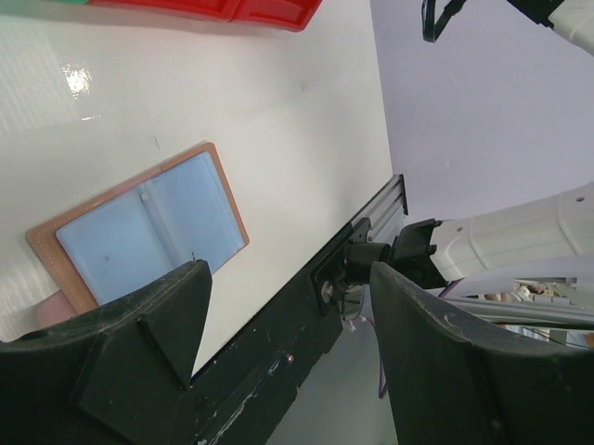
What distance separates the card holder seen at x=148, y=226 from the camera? From where the picture was taken, the card holder seen at x=148, y=226 is about 10.4 in away.
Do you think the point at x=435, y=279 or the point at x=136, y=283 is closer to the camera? The nearer to the camera, of the point at x=435, y=279 and the point at x=136, y=283, is the point at x=136, y=283.
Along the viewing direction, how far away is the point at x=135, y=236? In this image, the depth of the point at x=135, y=236 is roughly 10.0 in.
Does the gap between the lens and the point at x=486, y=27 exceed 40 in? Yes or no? No.
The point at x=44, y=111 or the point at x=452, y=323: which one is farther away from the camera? When the point at x=44, y=111 and the point at x=452, y=323 are compared by camera distance, the farther is the point at x=44, y=111.
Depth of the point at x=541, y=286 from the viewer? From the lens, the point at x=541, y=286 is about 31.3 in away.
